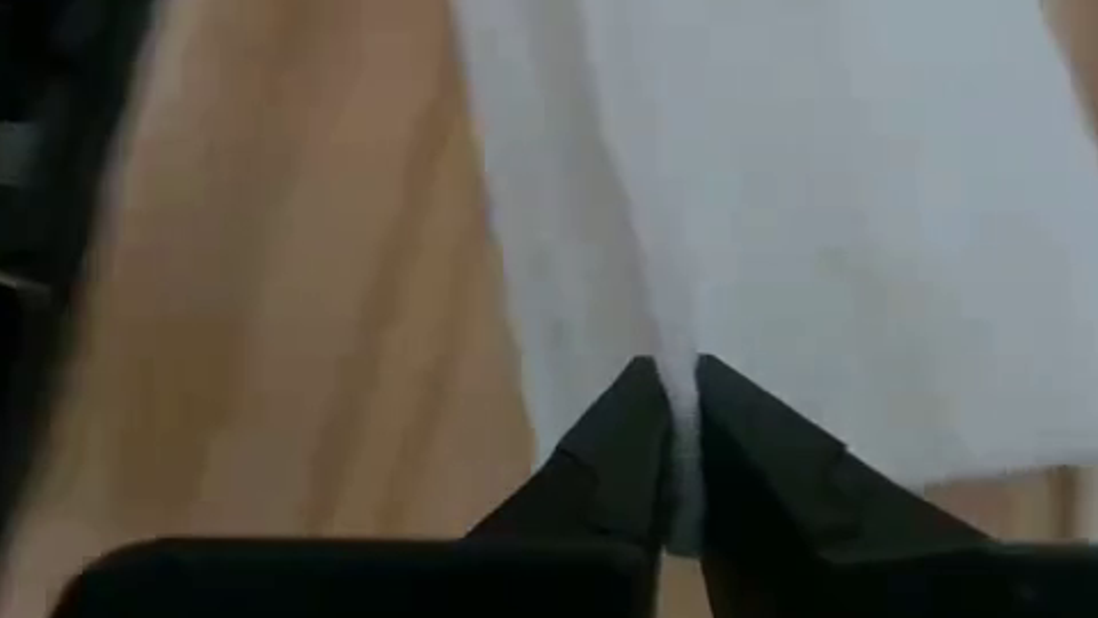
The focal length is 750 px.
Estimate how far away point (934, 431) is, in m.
0.14
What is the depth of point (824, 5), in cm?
15.4
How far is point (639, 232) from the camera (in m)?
0.14
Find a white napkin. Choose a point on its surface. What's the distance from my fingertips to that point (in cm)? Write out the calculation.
Where the fingertips would meet: pixel (670, 385), depth ≈ 10.9 cm
White napkin: pixel (801, 193), depth ≈ 14.5 cm
Ahead = object depth - fingertip depth = 14.5 - 10.9 = 3.6 cm
Right of the fingertips ≈ 2.9 cm
Down from the fingertips ≈ -3.1 cm
Distance = √(ahead² + right² + down²) = √(3.6² + 2.9² + (-3.1)²) = 5.6 cm
